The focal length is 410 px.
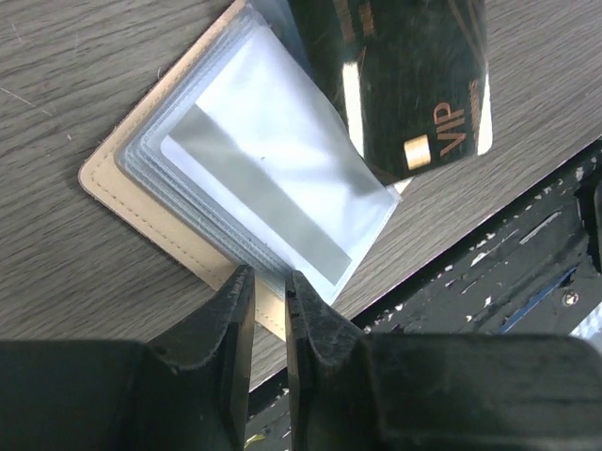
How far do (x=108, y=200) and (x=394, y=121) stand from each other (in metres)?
0.097

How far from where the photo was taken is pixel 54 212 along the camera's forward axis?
11.9cm

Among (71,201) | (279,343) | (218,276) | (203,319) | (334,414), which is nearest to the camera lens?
(334,414)

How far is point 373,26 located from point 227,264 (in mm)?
92

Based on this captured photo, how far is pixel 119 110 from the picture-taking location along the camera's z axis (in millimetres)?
123

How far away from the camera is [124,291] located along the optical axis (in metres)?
0.134

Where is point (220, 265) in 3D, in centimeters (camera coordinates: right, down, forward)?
(-2.9, 1.4, 14.3)

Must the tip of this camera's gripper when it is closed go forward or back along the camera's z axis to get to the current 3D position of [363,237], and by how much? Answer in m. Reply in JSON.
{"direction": "forward", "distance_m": 0.019}

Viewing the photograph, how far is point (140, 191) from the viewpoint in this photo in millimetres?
125

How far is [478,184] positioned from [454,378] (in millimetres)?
201

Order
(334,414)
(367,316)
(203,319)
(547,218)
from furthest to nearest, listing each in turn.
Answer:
1. (547,218)
2. (367,316)
3. (203,319)
4. (334,414)

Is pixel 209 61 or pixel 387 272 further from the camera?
pixel 387 272

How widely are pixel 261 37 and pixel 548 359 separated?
130 mm

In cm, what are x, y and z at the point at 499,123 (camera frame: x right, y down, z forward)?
(10.1, -5.2, 21.4)

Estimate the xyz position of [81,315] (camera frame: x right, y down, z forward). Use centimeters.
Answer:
(-7.2, 2.9, 12.8)

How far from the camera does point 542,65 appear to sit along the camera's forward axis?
22.4 centimetres

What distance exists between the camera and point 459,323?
0.226 meters

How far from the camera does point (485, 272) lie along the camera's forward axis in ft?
0.753

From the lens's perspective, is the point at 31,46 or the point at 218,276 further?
the point at 218,276

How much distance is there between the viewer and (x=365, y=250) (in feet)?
0.561

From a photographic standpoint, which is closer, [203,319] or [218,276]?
[203,319]

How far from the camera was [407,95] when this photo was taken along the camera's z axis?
0.450ft

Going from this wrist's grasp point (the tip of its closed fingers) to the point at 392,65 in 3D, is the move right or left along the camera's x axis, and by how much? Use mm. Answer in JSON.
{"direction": "right", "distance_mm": 42}

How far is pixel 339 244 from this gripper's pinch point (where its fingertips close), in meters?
0.032

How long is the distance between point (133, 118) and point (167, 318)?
70 millimetres

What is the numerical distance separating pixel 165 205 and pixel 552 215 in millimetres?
231

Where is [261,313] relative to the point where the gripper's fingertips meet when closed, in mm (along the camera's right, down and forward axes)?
(-3, 15, 8)
